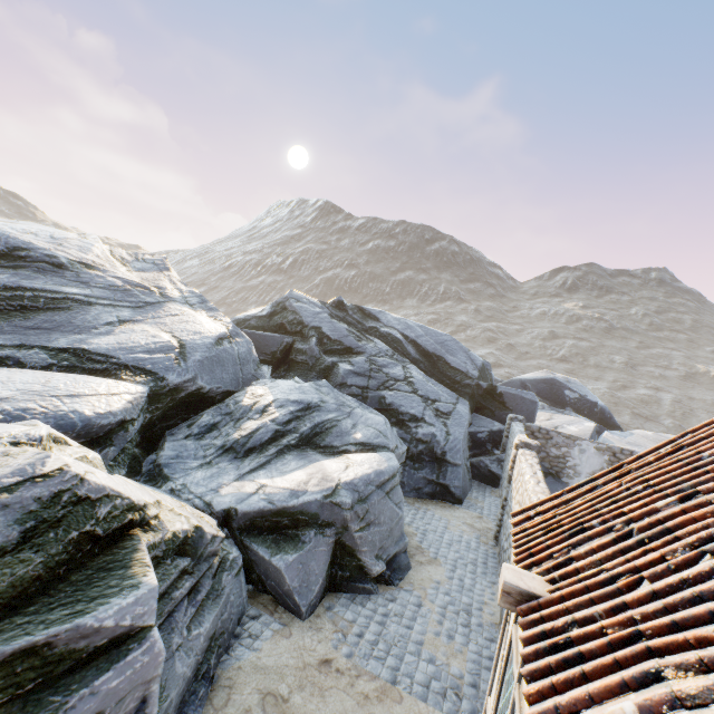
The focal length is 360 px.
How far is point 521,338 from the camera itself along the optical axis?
6800 cm

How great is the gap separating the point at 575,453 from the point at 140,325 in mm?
17443

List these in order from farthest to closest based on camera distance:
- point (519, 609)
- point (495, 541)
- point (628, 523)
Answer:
point (495, 541) → point (628, 523) → point (519, 609)

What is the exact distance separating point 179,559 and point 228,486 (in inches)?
109

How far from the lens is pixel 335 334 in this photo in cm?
1725

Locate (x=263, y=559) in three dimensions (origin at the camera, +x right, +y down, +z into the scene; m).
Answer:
(-1.73, 3.75, 6.62)

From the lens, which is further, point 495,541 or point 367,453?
point 495,541

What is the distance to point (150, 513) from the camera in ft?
14.7

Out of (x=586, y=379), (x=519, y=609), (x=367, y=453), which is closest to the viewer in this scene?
(x=519, y=609)

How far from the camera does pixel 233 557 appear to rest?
249 inches

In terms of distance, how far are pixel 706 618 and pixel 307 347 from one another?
49.8 feet

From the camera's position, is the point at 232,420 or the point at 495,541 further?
the point at 495,541

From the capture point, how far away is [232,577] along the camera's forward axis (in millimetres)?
6074

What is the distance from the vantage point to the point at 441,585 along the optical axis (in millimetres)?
8305

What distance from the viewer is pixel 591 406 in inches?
921

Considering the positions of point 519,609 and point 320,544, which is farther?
point 320,544

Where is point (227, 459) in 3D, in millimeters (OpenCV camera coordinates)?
(-3154, 2477, 8664)

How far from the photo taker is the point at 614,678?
2223mm

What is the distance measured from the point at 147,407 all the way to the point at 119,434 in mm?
1609

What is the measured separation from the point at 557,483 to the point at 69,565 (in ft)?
55.8

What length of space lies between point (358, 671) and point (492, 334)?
6572cm

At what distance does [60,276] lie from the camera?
10.7m

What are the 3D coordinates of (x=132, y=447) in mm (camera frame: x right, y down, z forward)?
(-4868, 1969, 7730)
